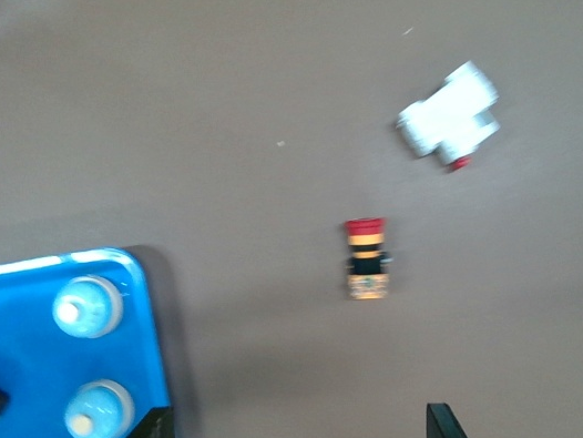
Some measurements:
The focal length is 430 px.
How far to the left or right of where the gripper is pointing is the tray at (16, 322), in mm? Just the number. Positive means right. -329
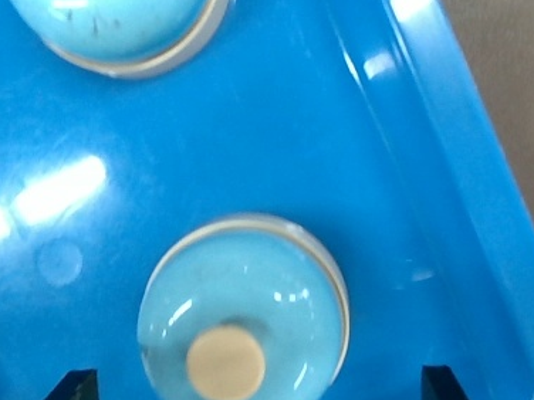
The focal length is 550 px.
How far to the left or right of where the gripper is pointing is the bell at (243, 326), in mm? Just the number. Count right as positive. -3
